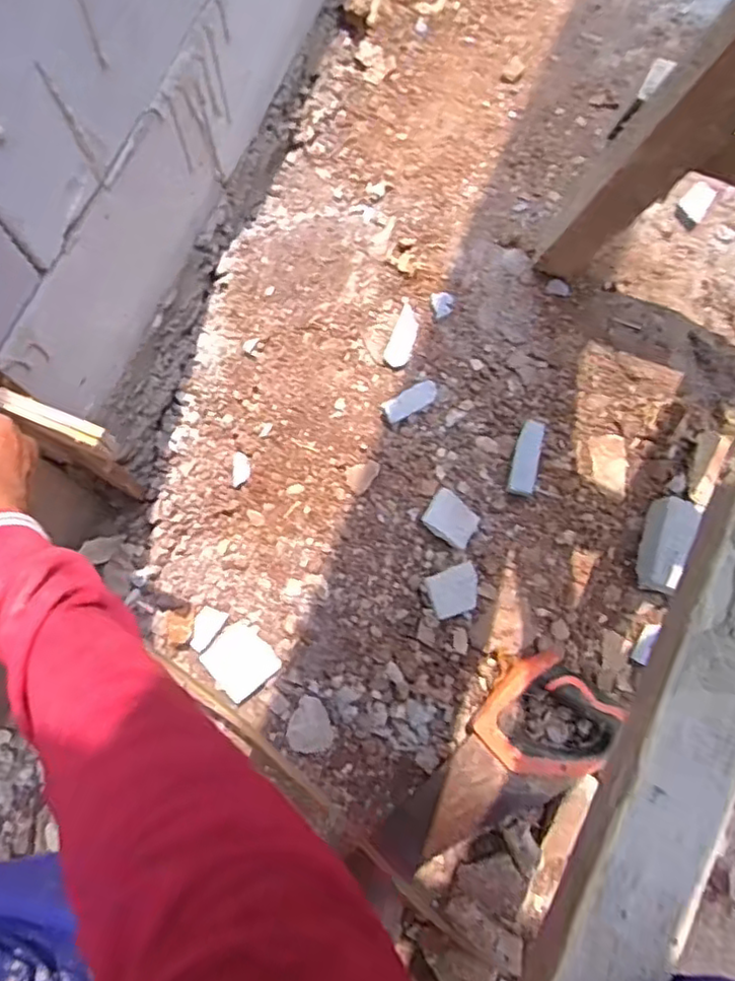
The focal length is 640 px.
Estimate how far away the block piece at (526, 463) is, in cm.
75.3
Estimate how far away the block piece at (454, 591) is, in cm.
73.9
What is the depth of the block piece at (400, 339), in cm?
76.5
